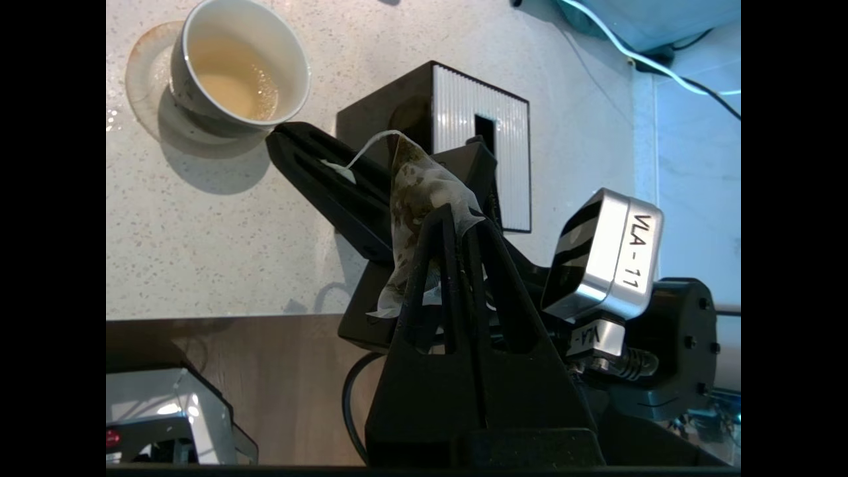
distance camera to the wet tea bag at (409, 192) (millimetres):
155
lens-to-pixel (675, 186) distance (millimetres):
895
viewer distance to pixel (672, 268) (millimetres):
886
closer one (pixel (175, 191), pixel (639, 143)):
pixel (175, 191)
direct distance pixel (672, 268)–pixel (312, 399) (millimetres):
1074
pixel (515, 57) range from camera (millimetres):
681
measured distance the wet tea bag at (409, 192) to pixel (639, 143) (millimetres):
937
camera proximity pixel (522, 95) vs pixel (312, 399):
pixel (522, 95)
